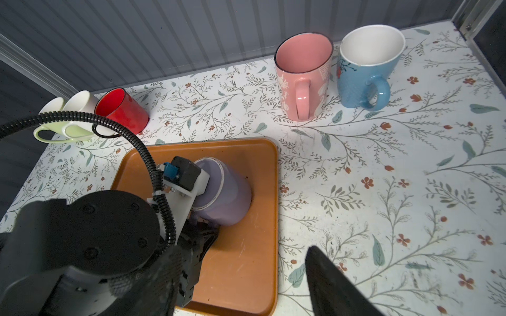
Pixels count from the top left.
Query: If the lavender mug located at column 230, row 191 is going to bump into the blue mug located at column 367, row 71 by moving sideways, it has to move which way in the picture, right or left?
Result: right
Query: Would a leftward sideways sweep of the gripper, in the camera's view, be the direction that could clip the pink mug located at column 301, row 79?
Result: no
Query: If this photo were mirrored left-to-right, would the lavender mug located at column 230, row 191 appear on the left or right of the blue mug located at column 367, row 71?
Result: right
